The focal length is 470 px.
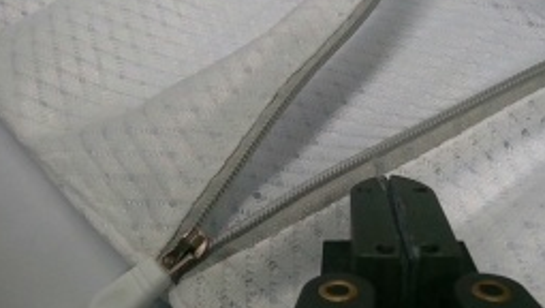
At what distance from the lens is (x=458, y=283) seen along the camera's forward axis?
65mm

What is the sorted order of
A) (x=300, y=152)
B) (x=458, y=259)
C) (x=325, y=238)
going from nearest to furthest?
(x=458, y=259)
(x=325, y=238)
(x=300, y=152)

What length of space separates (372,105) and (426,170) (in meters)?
0.034

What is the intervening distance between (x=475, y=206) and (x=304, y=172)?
4.5 centimetres

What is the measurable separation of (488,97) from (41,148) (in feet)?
0.409

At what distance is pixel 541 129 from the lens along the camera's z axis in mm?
119

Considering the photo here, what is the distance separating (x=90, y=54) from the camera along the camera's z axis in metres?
0.161

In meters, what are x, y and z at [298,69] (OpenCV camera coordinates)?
(0.008, -0.025, 0.138)

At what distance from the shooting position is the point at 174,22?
0.166m

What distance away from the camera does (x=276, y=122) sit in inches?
5.19

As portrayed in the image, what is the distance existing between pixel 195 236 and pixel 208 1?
0.093 metres

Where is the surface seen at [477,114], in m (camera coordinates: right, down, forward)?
(0.054, -0.011, 0.118)

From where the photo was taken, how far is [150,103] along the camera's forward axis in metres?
0.146

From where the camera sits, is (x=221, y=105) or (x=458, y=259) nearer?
(x=458, y=259)

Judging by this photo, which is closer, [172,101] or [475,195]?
[475,195]

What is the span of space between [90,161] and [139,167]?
15 mm

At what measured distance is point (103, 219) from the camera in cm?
12.7

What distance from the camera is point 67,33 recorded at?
168mm

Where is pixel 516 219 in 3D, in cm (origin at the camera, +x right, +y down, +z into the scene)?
(5.5, 1.5, 9.8)

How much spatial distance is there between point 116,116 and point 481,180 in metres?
0.106

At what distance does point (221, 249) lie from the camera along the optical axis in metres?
0.110

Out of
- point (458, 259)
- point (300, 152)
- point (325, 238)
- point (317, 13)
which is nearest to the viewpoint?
point (458, 259)

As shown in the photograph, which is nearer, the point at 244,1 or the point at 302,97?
the point at 302,97
